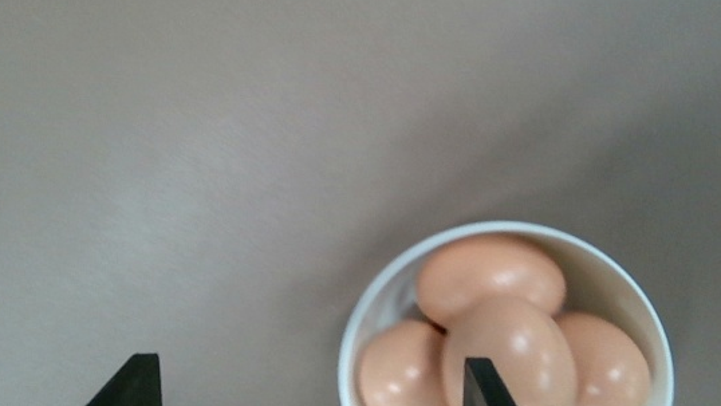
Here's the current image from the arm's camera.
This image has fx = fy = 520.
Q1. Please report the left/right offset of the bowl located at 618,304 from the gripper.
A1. Right: 113 mm.

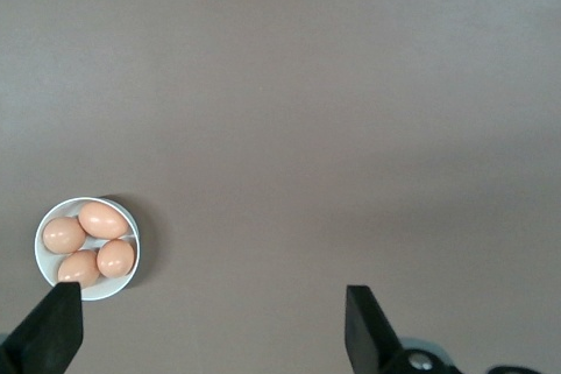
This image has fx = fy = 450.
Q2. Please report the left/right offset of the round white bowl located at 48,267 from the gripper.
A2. Left: 212 mm.

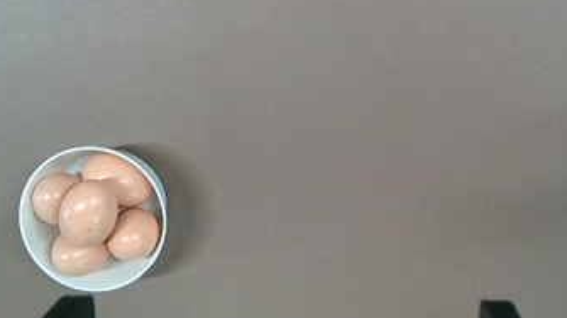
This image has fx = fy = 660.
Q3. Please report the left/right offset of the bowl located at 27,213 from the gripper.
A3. Left: 235 mm.

